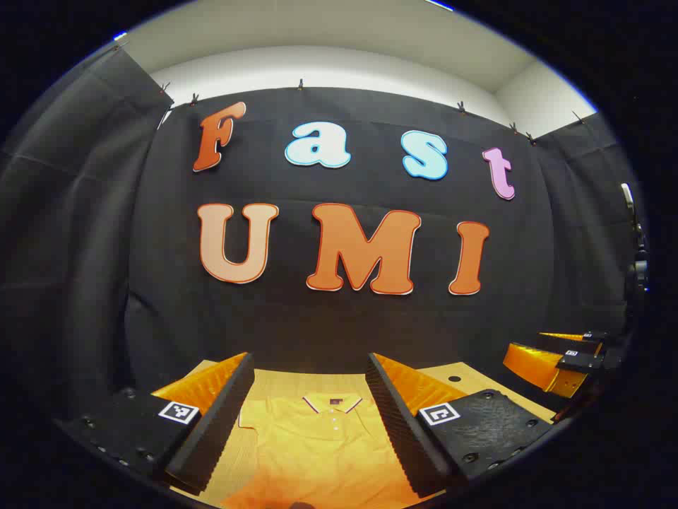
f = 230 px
How far off is pixel (x=212, y=341) from whoever took this picture, in millimetres? Just the number.
724
What depth would a depth sensor at the camera report for the wooden table at (x=282, y=385), in millimetres? Just the number.
646
depth from camera for pixel (x=361, y=312)
(in millimetres) Just the number.
793
Does pixel (x=276, y=121) lie beyond 300 mm of the camera? (yes/no)
yes
